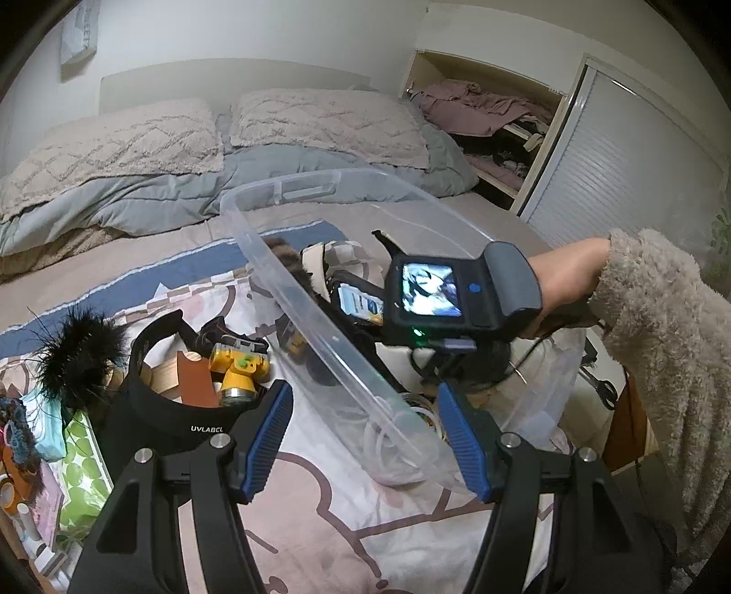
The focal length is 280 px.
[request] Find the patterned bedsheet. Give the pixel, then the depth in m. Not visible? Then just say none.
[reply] (319,516), 0.237 meters
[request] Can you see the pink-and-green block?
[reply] nope
